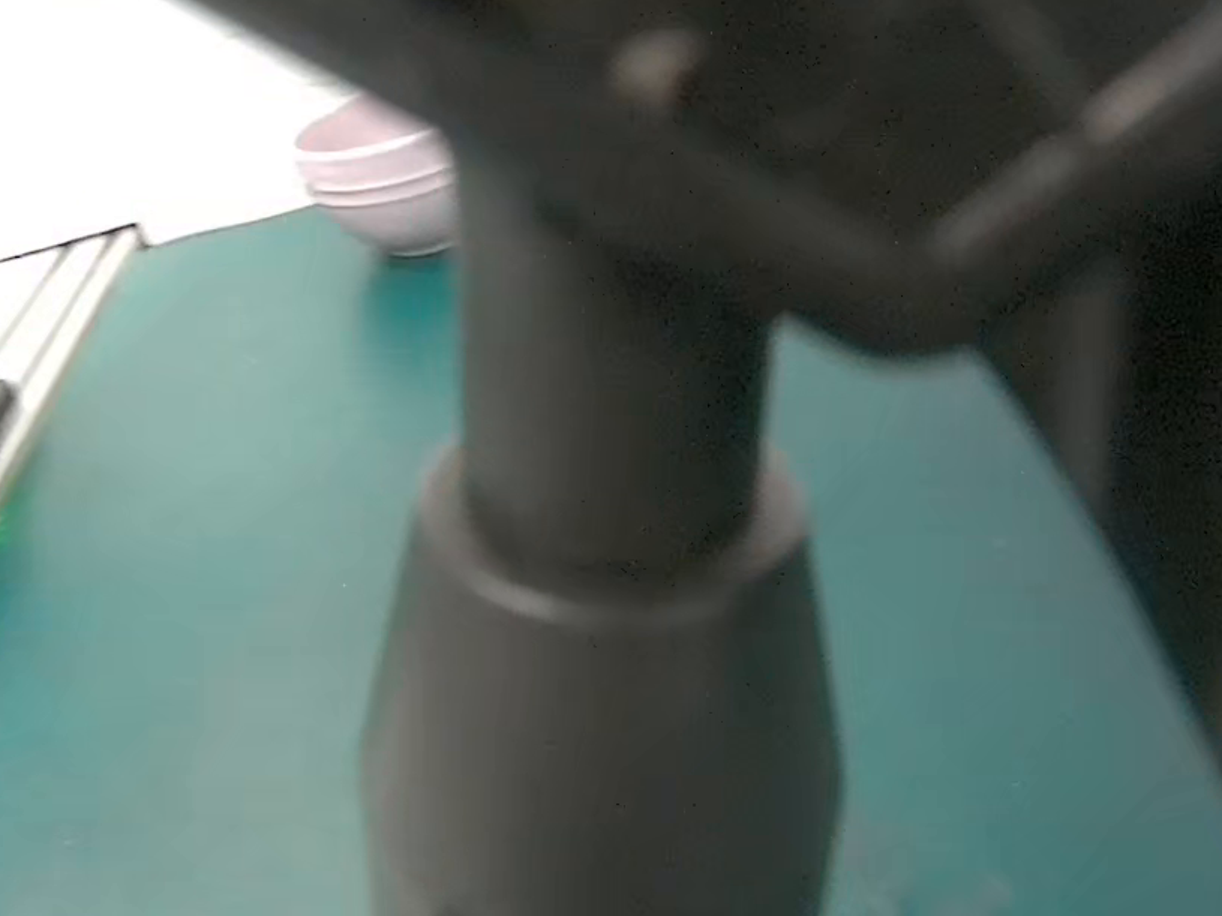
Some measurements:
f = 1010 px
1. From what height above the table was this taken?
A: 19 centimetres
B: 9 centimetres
A
